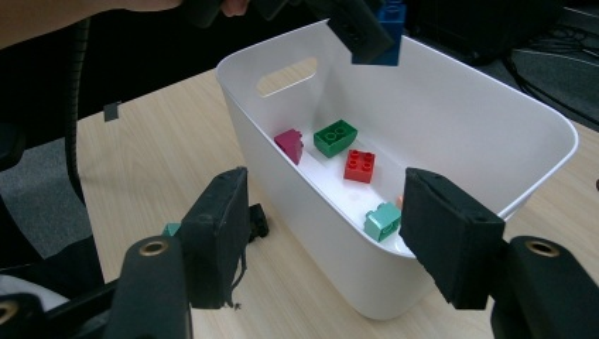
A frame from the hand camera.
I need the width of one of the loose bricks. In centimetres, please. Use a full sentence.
The estimated width of one of the loose bricks is 3.0 cm.
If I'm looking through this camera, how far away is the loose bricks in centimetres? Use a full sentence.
The image puts the loose bricks at a depth of 35.8 cm.
